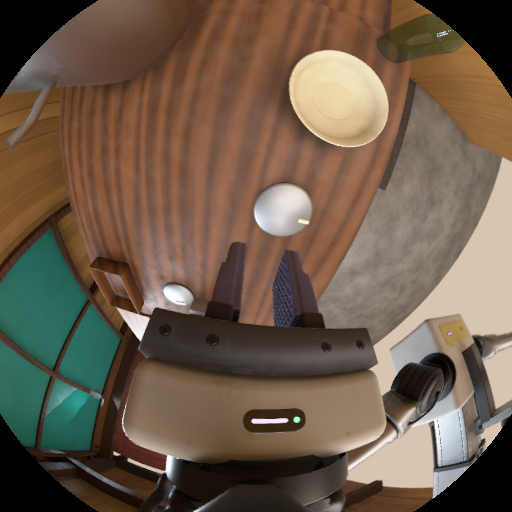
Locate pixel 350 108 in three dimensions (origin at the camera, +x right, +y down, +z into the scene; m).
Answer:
(0.173, -0.271, 0.222)

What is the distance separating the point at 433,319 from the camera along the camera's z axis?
0.29 metres

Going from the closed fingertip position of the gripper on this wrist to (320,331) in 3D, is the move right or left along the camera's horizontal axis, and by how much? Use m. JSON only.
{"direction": "right", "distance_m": 0.023}

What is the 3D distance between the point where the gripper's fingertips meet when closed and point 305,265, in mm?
362

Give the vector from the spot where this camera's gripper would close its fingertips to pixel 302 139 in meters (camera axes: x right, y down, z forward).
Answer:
(0.082, -0.222, 0.147)

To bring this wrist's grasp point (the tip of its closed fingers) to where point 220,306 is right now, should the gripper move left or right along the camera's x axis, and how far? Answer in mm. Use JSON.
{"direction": "left", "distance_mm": 19}

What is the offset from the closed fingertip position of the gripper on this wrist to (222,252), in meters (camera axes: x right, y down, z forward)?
(-0.087, -0.017, 0.317)

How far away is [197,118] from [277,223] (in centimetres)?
27.1

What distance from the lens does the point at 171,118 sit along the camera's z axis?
248mm

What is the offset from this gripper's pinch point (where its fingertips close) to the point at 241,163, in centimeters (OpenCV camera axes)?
(-3.1, -18.3, 18.2)

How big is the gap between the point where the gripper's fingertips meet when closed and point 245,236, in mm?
292

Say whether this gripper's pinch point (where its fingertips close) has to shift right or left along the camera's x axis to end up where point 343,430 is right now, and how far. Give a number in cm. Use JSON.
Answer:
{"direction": "right", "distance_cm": 2.5}

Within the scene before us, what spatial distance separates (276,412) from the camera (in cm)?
3.9

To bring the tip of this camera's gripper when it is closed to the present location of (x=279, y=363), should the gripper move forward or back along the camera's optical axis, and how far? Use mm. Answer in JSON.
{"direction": "back", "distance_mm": 77}

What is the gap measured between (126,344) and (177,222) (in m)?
3.37

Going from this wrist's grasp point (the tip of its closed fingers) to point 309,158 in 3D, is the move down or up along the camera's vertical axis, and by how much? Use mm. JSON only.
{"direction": "up", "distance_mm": 194}

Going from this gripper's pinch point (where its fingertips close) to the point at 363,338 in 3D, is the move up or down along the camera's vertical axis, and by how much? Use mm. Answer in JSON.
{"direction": "down", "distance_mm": 29}

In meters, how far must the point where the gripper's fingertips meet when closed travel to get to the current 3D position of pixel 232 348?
0.08

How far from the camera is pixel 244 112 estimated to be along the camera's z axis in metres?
0.25

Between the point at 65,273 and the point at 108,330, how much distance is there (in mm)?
1174
